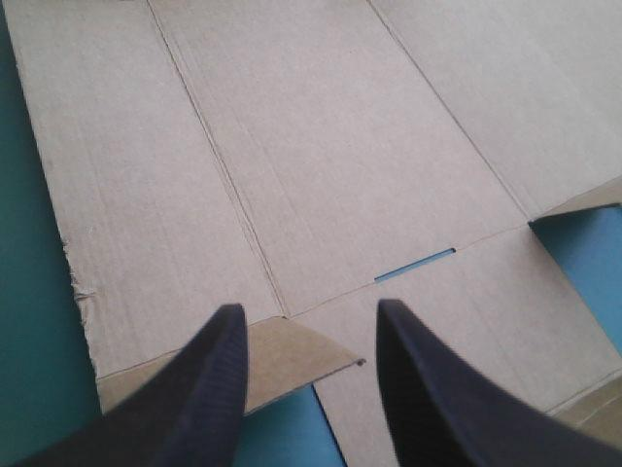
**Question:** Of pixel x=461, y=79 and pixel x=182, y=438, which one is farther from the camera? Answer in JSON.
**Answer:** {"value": "pixel x=461, y=79"}

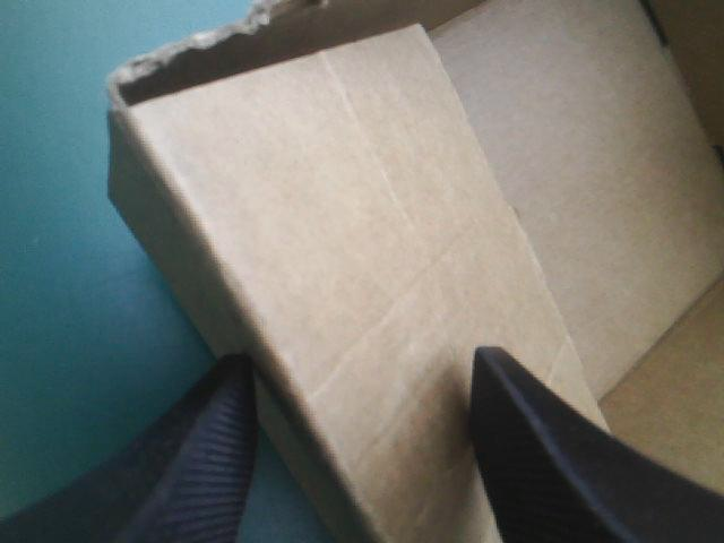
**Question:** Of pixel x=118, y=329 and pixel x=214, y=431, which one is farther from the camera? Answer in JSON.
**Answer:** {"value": "pixel x=118, y=329"}

